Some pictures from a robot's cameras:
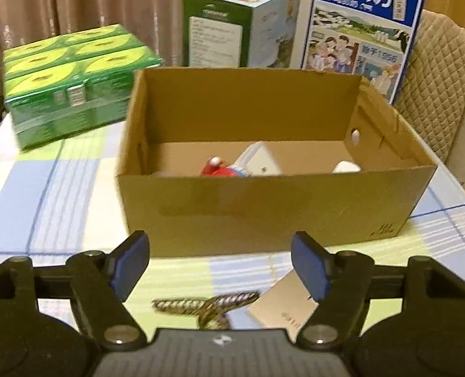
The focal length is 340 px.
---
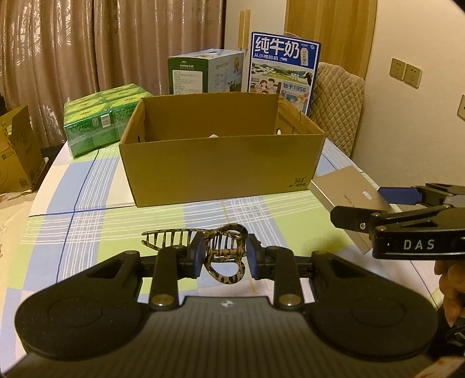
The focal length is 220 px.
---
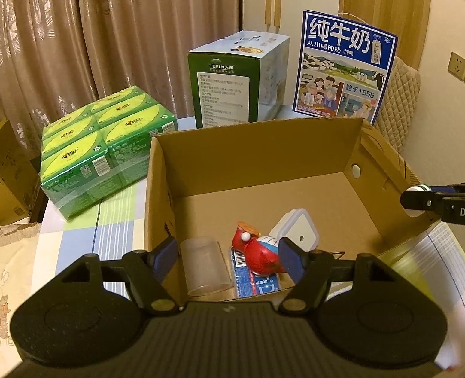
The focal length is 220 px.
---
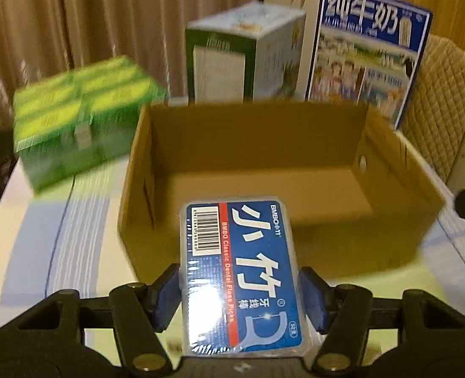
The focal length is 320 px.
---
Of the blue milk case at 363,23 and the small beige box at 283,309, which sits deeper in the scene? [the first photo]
the blue milk case
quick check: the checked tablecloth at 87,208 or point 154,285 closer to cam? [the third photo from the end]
point 154,285
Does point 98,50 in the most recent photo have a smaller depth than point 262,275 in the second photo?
no
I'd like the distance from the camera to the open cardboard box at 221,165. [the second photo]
approximately 336 mm
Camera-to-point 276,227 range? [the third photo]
approximately 275 mm
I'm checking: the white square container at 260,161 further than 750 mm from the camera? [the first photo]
no
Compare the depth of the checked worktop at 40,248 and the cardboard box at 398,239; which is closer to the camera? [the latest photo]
the cardboard box
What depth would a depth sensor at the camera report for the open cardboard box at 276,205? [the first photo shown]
approximately 323 mm
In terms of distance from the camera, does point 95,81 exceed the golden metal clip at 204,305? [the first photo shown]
yes
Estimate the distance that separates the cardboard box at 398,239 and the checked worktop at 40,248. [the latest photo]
approximately 456 mm
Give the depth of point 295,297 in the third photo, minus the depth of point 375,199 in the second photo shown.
-132 mm
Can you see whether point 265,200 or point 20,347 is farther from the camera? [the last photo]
point 265,200
